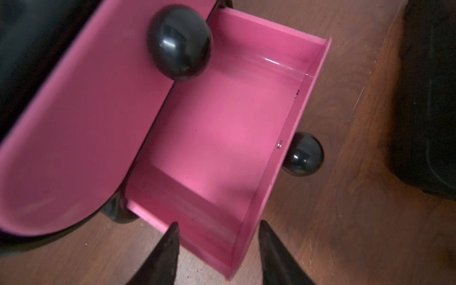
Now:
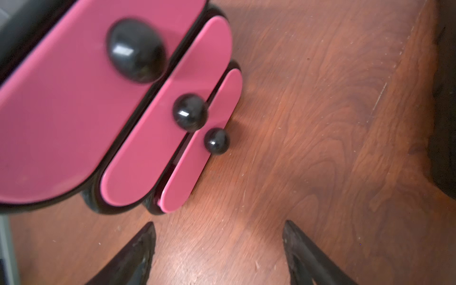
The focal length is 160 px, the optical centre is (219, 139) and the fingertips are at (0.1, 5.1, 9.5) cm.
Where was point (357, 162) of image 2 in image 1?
[340, 155]
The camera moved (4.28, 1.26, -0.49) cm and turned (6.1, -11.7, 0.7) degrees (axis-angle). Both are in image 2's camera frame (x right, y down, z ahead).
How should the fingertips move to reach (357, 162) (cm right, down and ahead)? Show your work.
Same point in image 1: (340, 155)
Lens distortion: small
Without the rotation = (340, 155) rotated by (-6.1, 11.7, -0.7) degrees = (405, 176)
Parallax in x = 405 - 357 = 48 px
Pixels from centre = 405 - 219 = 186 px
Depth = (focal length * move right - pixels from centre * move ahead) / parallax = (160 * 4.28 - 186 * (-0.49)) / 48 = (684.8 - (-91.14)) / 48 = 775.94 / 48 = 16.2 cm
Right of the camera: about 14.0 cm
Down from the camera: about 2.1 cm
From the fingertips = (right, down, depth) - fingertips = (14.0, 2.1, 16.2) - (0.1, 5.1, 9.5) = (13.9, -3.0, 6.7) cm
Between the fingers? no
